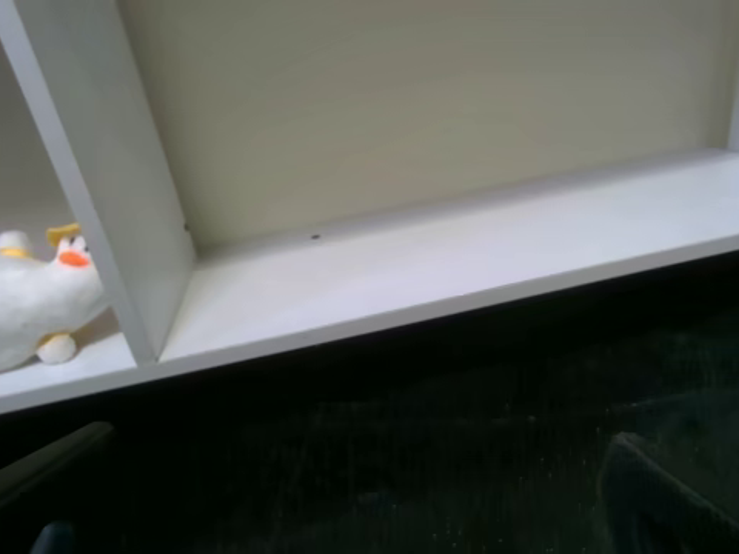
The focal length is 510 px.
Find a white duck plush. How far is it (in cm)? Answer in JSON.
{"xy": [11, 302], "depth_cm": 30.8}
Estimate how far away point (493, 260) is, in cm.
35.3
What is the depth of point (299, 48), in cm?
41.6
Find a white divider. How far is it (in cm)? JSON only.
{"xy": [62, 36], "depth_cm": 27.1}
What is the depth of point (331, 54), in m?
0.422
